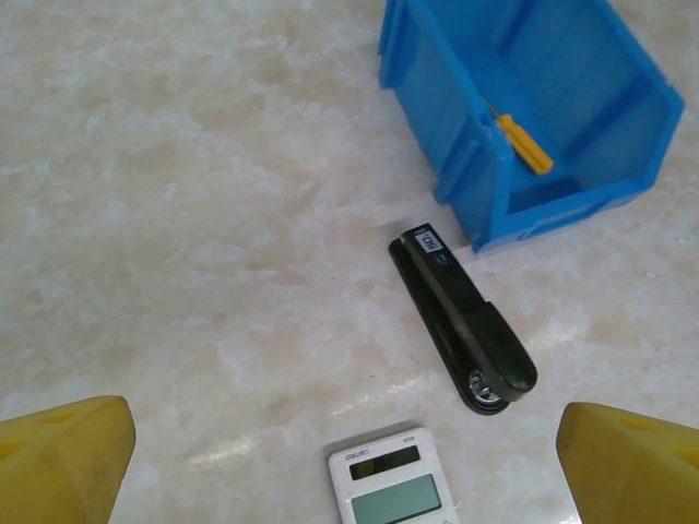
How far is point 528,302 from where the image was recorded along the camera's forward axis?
36.7cm

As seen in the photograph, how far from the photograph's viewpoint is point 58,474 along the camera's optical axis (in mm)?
70

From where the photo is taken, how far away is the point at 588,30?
34.9cm

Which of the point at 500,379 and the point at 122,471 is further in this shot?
the point at 500,379

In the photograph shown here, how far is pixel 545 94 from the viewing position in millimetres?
413

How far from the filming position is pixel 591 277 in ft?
1.24

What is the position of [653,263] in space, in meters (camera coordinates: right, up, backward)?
(0.283, 0.002, -0.386)

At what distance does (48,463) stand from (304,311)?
285 mm

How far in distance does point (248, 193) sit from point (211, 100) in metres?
0.11

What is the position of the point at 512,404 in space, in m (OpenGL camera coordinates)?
(0.135, -0.110, -0.338)

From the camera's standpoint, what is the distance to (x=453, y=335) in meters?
0.34

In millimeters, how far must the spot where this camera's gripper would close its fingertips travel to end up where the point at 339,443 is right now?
248

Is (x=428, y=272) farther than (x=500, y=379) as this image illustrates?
Yes

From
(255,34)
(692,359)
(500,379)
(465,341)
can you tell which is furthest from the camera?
(255,34)

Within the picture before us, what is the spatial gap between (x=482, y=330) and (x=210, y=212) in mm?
245

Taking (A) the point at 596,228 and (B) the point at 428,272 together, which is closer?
(B) the point at 428,272

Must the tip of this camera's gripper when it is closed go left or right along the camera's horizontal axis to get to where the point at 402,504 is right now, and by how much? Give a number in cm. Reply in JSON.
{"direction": "right", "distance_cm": 4.1}

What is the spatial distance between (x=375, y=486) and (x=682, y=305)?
1.015ft

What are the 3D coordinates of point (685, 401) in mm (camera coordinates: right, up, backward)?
(279, -110, -346)

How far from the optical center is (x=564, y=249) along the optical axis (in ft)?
1.26

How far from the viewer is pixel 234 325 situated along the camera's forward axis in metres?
0.34

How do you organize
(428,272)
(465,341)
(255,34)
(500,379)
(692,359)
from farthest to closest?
(255,34), (692,359), (428,272), (465,341), (500,379)

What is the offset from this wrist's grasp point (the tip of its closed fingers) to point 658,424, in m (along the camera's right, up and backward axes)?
(0.059, 0.004, 0.014)

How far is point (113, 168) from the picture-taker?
38.5 cm

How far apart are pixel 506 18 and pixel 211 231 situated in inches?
14.20

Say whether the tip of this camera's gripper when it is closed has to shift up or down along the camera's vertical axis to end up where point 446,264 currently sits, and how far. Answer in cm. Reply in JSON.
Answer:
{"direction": "up", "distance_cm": 3.5}

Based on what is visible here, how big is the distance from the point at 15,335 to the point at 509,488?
39.6 centimetres
